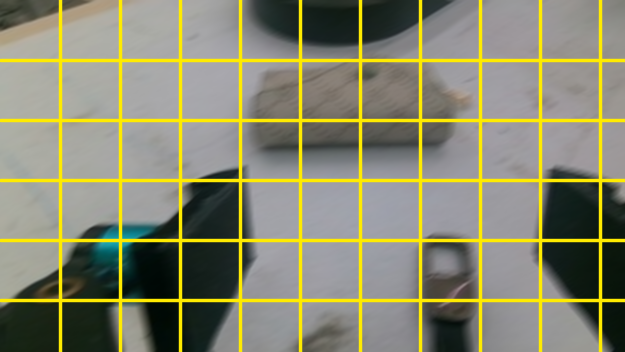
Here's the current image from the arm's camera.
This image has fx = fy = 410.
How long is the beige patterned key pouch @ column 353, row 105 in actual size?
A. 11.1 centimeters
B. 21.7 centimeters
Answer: A. 11.1 centimeters
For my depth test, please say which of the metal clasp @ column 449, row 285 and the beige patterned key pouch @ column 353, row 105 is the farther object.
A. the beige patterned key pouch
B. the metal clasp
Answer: A. the beige patterned key pouch
